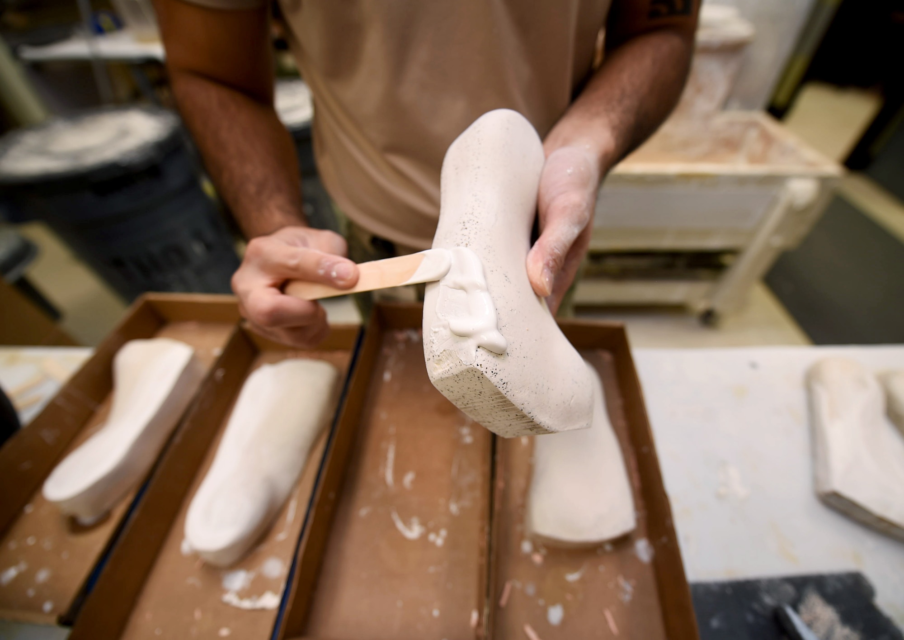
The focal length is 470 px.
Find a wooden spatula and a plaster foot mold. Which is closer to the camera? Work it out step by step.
Wooden spatula: pixel (381, 274), depth: about 33.9 cm
Plaster foot mold: pixel (496, 291), depth: about 30.3 cm
Comparison: 30.3 < 33.9
Closer: plaster foot mold
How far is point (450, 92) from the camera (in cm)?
39.2
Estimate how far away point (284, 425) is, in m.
0.507
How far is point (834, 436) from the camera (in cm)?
49.0
